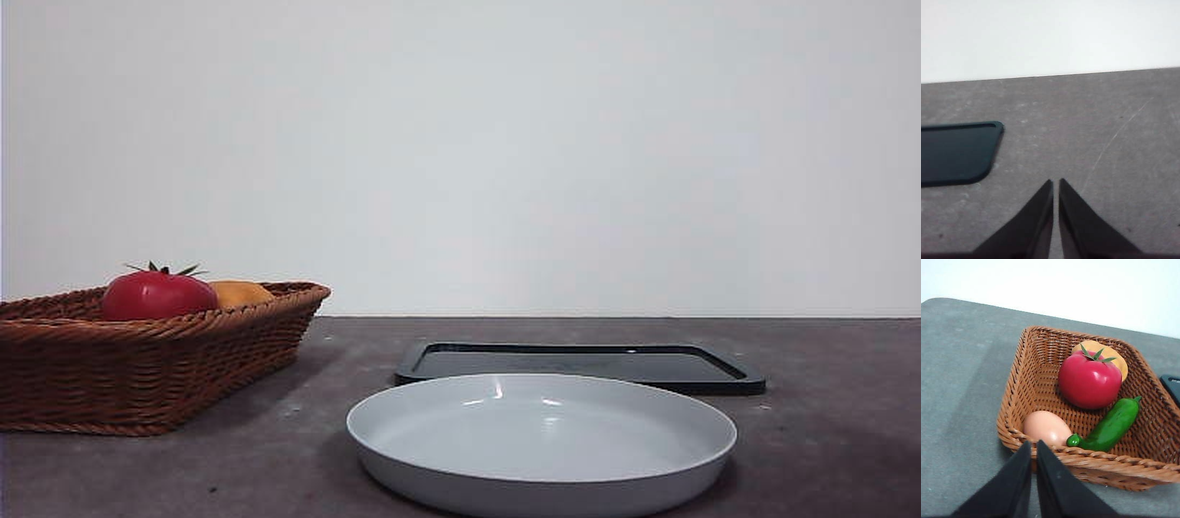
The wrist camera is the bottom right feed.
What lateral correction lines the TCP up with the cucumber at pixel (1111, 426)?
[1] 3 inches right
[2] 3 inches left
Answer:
[1]
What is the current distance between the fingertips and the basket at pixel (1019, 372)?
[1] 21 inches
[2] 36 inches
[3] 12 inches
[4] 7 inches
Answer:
[4]
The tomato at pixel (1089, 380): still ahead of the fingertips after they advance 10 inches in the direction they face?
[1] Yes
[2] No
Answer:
[2]
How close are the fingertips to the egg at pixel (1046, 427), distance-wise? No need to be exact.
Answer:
5 inches
